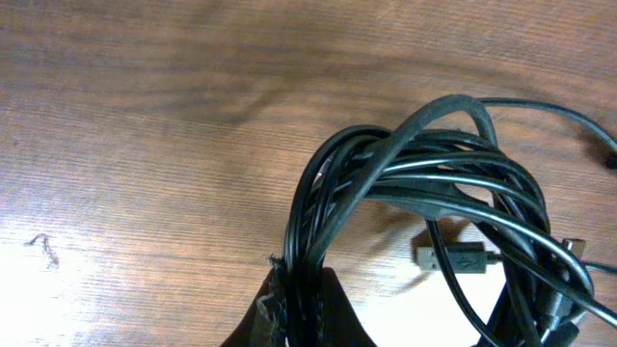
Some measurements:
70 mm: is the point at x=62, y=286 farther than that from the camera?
yes
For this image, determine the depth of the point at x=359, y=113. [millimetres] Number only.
138
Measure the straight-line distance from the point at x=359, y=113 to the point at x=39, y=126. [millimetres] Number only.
132
